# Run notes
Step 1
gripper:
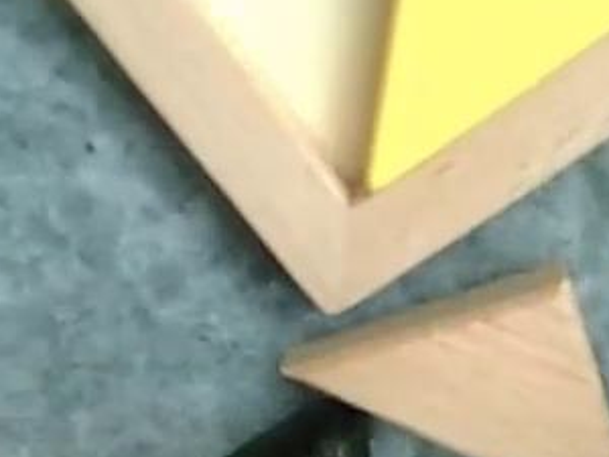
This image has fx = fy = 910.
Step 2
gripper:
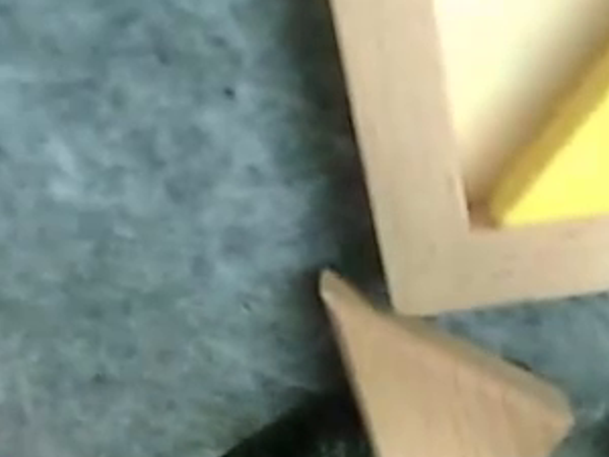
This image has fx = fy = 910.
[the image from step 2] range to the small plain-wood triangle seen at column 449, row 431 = 10.6 cm.
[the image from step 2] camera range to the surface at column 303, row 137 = 10.2 cm.
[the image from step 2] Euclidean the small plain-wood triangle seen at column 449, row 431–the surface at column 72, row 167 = 5.2 cm.
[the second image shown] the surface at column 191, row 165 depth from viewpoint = 10.5 cm.
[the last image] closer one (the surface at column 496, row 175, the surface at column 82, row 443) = The surface at column 496, row 175.
